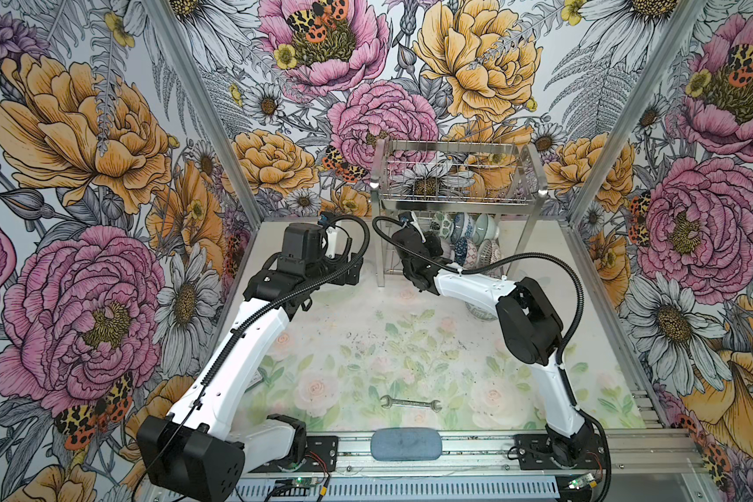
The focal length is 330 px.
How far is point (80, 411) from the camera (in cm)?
57.8
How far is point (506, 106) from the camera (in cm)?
95.4
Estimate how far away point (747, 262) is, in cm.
65.7
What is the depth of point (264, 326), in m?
0.47
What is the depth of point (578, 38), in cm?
82.3
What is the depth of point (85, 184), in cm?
58.5
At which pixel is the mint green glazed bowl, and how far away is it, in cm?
(486, 227), 105.2 cm
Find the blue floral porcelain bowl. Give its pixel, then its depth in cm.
(469, 223), 105.3 cm
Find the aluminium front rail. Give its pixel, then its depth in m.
(632, 452), 0.783 m
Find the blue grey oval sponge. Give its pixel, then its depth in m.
(386, 444), 0.745 m
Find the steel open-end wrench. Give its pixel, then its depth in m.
(390, 401), 0.822 m
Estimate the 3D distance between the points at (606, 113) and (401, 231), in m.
0.72
